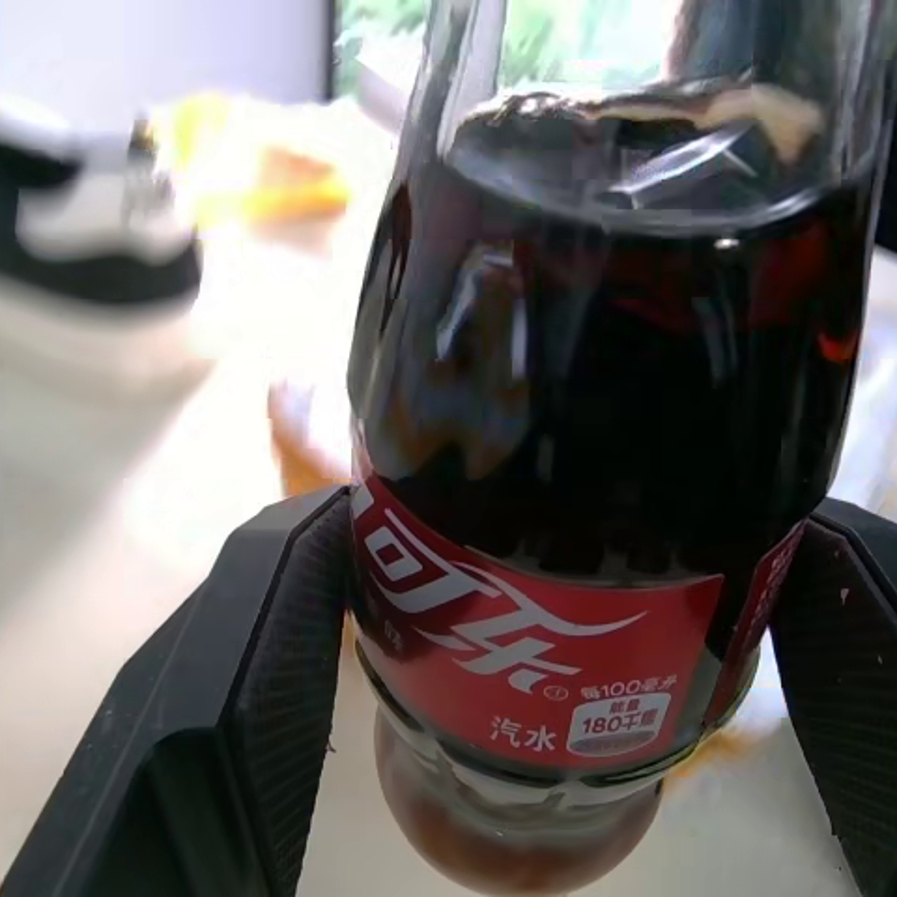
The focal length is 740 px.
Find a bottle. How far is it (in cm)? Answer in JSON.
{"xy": [628, 552], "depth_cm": 6.4}
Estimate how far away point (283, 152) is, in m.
0.43
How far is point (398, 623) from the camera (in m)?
0.08
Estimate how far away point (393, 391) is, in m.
0.07
